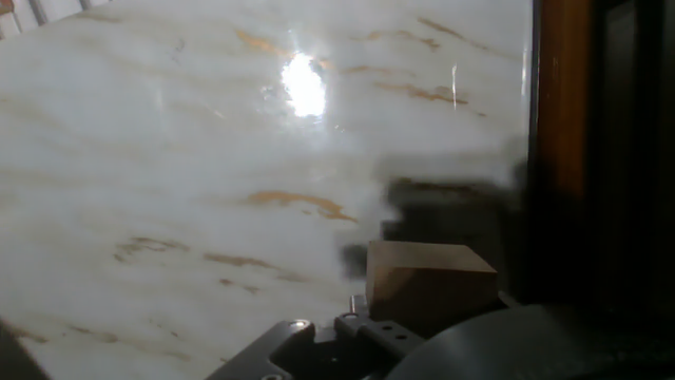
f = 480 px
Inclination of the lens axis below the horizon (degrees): 82
